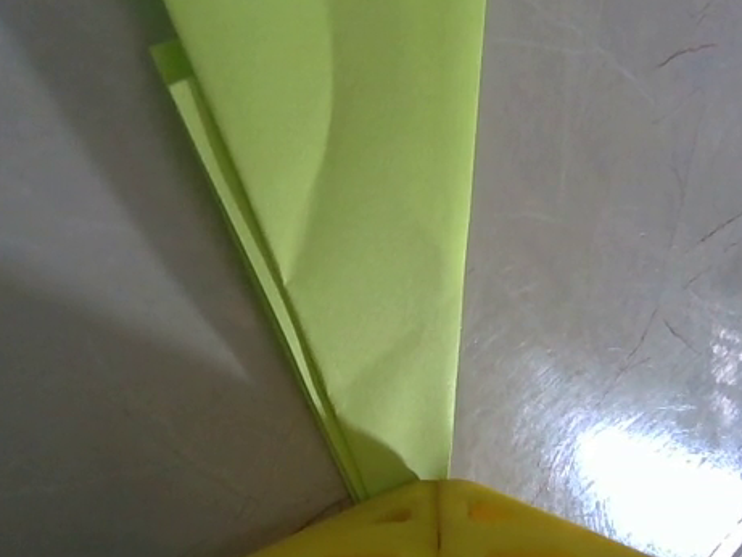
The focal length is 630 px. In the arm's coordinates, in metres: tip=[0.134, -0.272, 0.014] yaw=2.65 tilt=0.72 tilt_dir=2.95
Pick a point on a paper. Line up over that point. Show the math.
Paper: at (324, 5)
Where the gripper would land: (425, 508)
Gap right in the picture ≈ -0.017 m
Gap up in the picture ≈ 0.068 m
Picture right, in the arm's axes = (cos(yaw), sin(yaw)) = (cos(2.65), sin(2.65)) = (-0.882, 0.472)
Picture up, in the arm's axes = (-sin(yaw), cos(yaw)) = (-0.472, -0.882)
Move = gap right × picture right + gap up × picture up = -0.017 × (-0.882, 0.472) + 0.068 × (-0.472, -0.882) = (-0.017, -0.068) m
New position = tip + move = (0.134, -0.272) + (-0.017, -0.068) = (0.117, -0.340) m
Distance to move = √((-0.017)² + (-0.068)²) = 0.070 m
Lined up already (within 0.02 m)? 0.070 ≥ 0.02, so no
